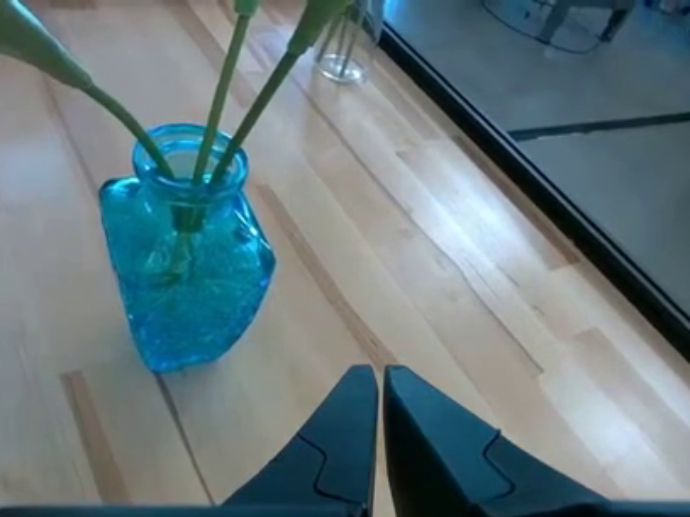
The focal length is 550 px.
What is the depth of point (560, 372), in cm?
37.5
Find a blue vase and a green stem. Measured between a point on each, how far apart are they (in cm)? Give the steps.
Blue vase: at (189, 244), depth ≈ 23.8 cm
Green stem: at (222, 87), depth ≈ 22.2 cm
Offset across the image ≈ 6.5 cm
Depth offset = 23.8 - 22.2 = 1.6 cm
Distance = √(offset across the image² + depth offset²) = √(6.5² + 1.6²) = 6.7 cm
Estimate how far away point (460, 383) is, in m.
0.347
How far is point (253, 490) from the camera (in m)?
0.061
